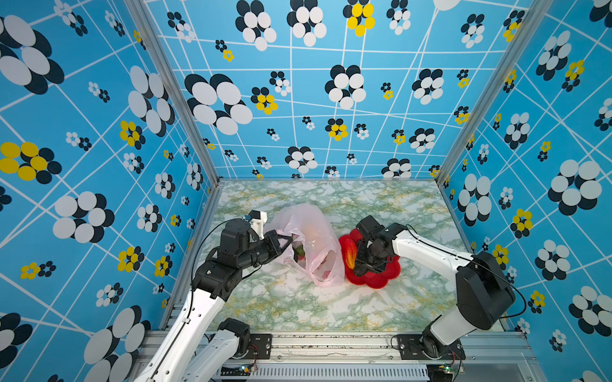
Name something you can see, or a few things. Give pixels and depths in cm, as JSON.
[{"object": "aluminium front rail frame", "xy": [295, 357], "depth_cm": 74.0}]
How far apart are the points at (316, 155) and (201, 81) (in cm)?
56.6
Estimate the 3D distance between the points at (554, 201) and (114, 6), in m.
1.342
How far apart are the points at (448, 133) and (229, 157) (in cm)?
103.3
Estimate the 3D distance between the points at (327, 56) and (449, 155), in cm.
74.1
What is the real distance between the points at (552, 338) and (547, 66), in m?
0.799
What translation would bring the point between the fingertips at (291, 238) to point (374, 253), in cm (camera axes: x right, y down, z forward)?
25.6, 5.0, 2.0
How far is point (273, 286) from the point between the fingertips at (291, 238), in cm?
28.3
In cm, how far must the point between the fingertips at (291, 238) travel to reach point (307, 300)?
28.9
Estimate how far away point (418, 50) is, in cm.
81.1
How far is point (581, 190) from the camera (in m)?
0.608
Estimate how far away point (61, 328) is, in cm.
52.1
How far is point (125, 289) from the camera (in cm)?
68.8
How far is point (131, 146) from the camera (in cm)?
70.5
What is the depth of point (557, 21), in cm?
66.2
